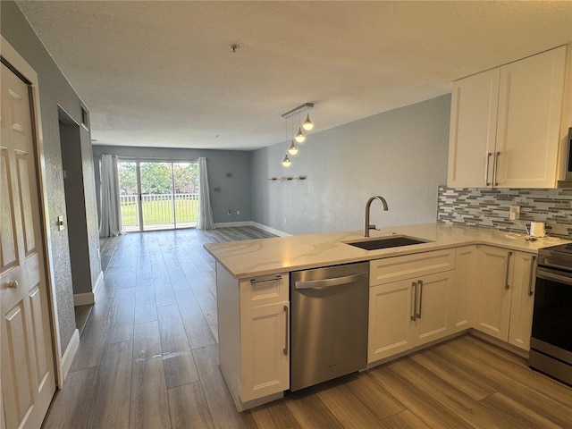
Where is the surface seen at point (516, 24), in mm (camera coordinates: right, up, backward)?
(1400, 1156, -1836)

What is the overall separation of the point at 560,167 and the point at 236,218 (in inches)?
315

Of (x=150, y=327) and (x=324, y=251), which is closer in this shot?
(x=324, y=251)

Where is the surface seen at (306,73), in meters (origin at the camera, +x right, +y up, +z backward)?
(0.18, 1.23, -2.63)

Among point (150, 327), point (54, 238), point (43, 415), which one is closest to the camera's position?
point (43, 415)

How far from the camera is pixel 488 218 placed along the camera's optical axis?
2.96m

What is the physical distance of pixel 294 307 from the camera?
1818 millimetres

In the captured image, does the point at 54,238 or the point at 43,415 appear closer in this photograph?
the point at 43,415

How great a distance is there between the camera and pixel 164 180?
8.48 m

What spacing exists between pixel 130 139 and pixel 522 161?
22.8 feet

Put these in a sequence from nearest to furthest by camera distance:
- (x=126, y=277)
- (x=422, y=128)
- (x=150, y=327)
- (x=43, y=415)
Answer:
1. (x=43, y=415)
2. (x=150, y=327)
3. (x=422, y=128)
4. (x=126, y=277)

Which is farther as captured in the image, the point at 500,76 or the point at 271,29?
the point at 500,76

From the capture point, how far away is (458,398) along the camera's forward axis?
1.89 metres

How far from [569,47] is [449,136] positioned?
1163mm

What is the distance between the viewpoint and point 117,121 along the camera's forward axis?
15.3 ft

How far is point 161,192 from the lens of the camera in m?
8.47

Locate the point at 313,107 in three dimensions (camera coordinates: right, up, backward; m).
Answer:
(0.34, 1.34, -3.78)

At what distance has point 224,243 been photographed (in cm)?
233

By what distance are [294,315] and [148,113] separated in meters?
3.65

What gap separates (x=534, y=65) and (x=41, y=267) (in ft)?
12.1

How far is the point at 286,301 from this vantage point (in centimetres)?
179

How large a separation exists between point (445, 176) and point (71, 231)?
4181mm

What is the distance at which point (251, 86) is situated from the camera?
2.97m
